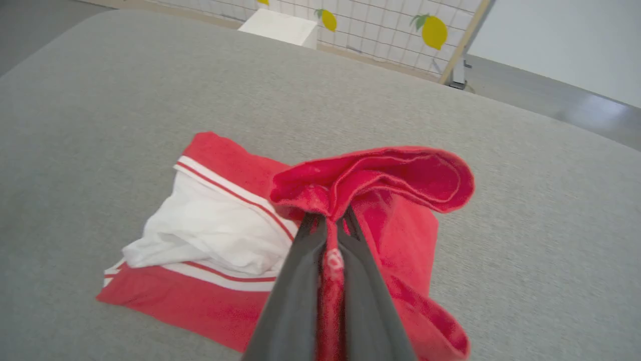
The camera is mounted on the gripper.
Measured from the camera, the surface at (531, 254) is 24.2 centimetres away.
Looking through the camera, the surface at (159, 339) is about 20.1 centimetres away.
In this photo, of the surface at (75, 117) and the surface at (559, 314), the one closer to the camera is the surface at (559, 314).
